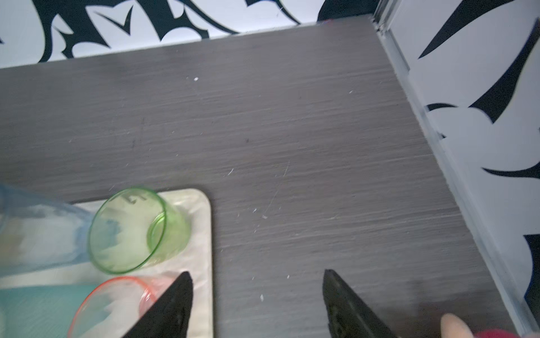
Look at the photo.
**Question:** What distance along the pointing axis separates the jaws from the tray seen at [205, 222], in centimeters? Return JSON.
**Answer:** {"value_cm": 16.4}

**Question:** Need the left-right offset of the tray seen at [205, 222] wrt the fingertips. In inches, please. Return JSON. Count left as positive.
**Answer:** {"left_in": 3.6}

